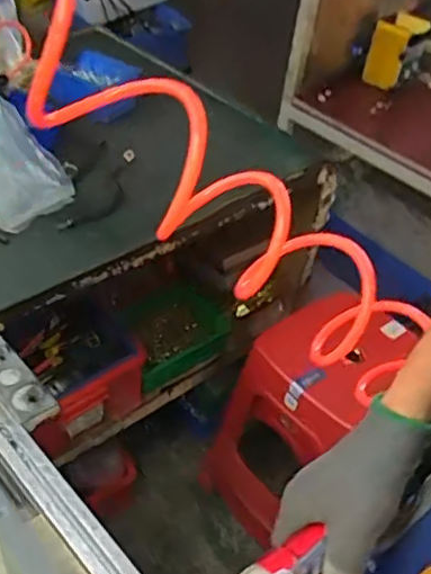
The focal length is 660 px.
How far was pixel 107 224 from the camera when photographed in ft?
3.599

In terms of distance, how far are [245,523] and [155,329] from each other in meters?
0.470

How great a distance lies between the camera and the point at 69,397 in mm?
1125

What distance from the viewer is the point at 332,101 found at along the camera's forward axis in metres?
2.303

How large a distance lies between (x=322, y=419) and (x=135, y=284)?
47.6 cm

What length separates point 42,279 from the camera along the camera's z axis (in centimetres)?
101.9

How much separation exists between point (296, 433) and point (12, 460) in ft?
2.014

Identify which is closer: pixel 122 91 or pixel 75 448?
pixel 122 91

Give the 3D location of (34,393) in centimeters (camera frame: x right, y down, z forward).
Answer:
(-23.1, 13.6, 81.6)

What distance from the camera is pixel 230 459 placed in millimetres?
1419

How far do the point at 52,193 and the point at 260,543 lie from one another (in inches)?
33.95

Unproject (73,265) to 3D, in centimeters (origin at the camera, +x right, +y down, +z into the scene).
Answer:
(-23.0, -3.4, 105.5)

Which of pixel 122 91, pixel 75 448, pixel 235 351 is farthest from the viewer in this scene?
pixel 235 351

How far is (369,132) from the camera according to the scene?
2.244m

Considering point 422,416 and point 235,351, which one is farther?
point 235,351

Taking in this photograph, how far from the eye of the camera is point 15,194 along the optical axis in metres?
0.989

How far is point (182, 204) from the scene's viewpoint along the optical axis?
0.435 metres

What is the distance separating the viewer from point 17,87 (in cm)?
128.7

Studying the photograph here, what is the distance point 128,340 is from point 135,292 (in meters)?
0.105

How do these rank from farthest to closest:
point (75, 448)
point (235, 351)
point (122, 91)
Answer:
point (235, 351)
point (75, 448)
point (122, 91)

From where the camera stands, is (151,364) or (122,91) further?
(151,364)

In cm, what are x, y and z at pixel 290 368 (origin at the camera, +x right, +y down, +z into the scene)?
(13.2, 14.8, 118.8)

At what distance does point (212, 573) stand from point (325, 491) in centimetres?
98.1
